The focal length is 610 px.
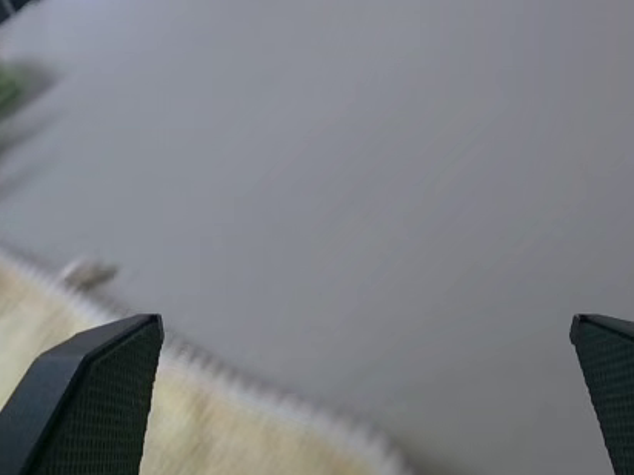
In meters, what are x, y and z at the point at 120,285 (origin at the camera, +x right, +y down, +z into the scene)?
(-0.097, 0.024, 0.292)

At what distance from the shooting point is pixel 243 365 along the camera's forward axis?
0.222 meters

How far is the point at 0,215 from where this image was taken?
393 mm

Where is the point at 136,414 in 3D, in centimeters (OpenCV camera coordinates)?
(-2.7, 2.7, 8.8)

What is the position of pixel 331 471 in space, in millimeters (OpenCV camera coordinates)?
(4, 68, 171)

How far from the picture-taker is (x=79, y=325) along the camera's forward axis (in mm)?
270

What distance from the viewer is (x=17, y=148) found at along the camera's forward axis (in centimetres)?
47.3

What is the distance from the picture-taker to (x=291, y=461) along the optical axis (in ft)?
0.584

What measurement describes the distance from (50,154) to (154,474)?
12.52 inches

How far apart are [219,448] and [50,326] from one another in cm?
13.2

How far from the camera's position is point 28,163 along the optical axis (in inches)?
17.43

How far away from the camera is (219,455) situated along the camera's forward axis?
189 millimetres

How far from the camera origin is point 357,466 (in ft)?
0.558

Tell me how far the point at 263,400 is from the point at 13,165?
0.347 m

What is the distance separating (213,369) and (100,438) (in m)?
0.152

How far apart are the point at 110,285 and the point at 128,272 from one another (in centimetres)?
1.1

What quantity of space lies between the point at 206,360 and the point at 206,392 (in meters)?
0.019

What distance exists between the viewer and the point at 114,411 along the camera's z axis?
7.8 cm
